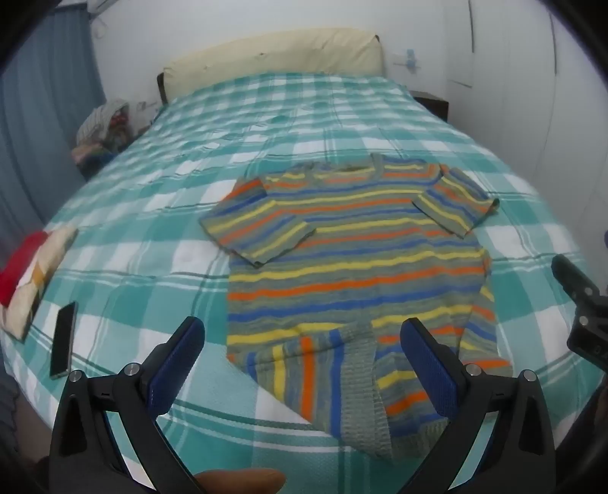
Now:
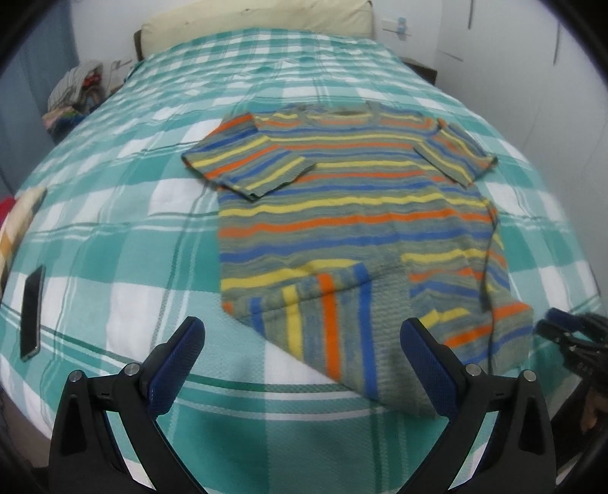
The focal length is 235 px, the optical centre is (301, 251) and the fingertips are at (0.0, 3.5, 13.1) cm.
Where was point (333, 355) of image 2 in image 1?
[308, 402]
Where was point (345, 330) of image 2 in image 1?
[319, 383]
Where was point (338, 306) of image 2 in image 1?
[316, 363]
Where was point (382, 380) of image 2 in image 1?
[345, 425]
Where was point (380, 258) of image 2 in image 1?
[355, 324]
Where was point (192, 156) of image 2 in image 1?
[207, 221]
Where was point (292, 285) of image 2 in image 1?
[281, 344]
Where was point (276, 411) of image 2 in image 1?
[262, 440]
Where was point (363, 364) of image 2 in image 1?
[331, 412]
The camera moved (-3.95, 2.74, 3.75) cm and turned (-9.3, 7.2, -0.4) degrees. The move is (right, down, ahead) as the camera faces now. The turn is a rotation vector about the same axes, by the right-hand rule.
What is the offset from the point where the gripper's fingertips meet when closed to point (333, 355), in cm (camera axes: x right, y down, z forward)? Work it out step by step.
Match in image 1: (308, 402)
Lens distortion: large, but it has little effect on this depth
Without the rotation = (308, 402) rotated by (9.3, -7.2, 0.4) degrees = (278, 353)
Parallax in x = 278 - 333 = -55 px
Pixels from centre = 278 - 301 = -23 px
Depth = (focal length * move right - pixels from centre * move ahead) / parallax = (235 * (-3.95) - (-23) * 3.75) / (-55) = (-928.25 - (-86.25)) / (-55) = -842 / (-55) = 15.3 cm
Right of the camera: about 2.3 cm
Down from the camera: about 7.4 cm
Offset = (right, down, depth) - fingertips = (2.3, 7.4, 15.3) - (0.0, 3.5, 13.1) = (2.3, 3.9, 2.2) cm
Between the fingers? no
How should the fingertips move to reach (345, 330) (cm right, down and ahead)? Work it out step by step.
Match in image 1: (319, 383)
Lens distortion: large, but it has little effect on this depth
Without the rotation = (319, 383) rotated by (9.3, -7.2, 0.4) degrees = (288, 336)
Parallax in x = 288 - 345 = -57 px
Pixels from centre = 288 - 301 = -13 px
Depth = (focal length * move right - pixels from centre * move ahead) / parallax = (235 * (-3.95) - (-13) * 3.75) / (-57) = (-928.25 - (-48.75)) / (-57) = -879.5 / (-57) = 15.4 cm
Right of the camera: about 3.0 cm
Down from the camera: about 5.5 cm
Offset = (right, down, depth) - fingertips = (3.0, 5.5, 15.4) - (0.0, 3.5, 13.1) = (3.0, 2.0, 2.3) cm
Between the fingers? no
